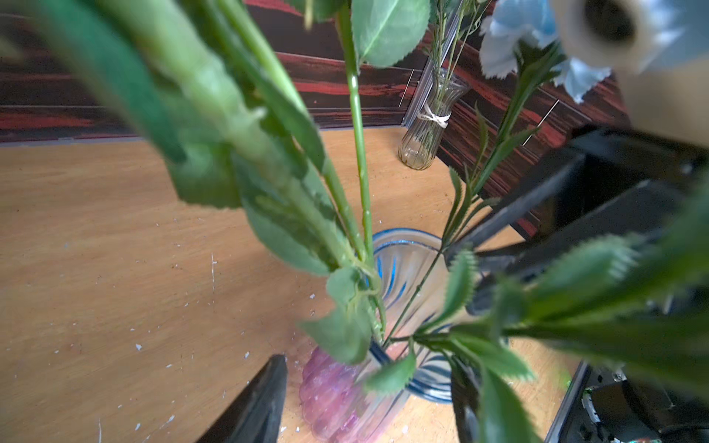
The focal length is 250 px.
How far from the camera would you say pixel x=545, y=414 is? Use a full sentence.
The camera sees pixel x=545, y=414 at a depth of 0.355 m.
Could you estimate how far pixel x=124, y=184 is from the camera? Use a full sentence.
Pixel x=124, y=184 appears at a camera distance of 0.376 m.
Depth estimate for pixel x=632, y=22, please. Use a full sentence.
The distance from the camera to pixel x=632, y=22 comes out to 0.077 m.
